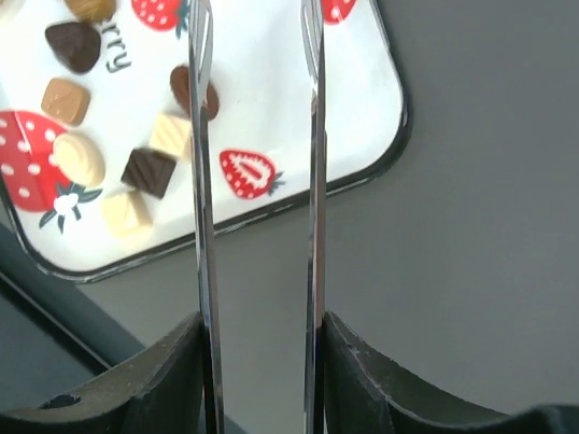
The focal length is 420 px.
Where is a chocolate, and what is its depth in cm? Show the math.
Position in the image: (73, 40)
Opposite edges: (56, 55), (98, 32)
Size in the image = sqrt((98 - 56)^2 + (55 - 32)^2) = 48 px
True size: about 3.1 cm
Distance from the camera = focal length * true size / size in the image = 420 * 3.1 / 48 = 27.1 cm
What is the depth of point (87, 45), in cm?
26.4
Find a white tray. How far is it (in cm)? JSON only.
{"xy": [4, 64], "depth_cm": 27.8}
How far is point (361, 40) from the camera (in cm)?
25.4
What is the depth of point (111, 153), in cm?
27.8
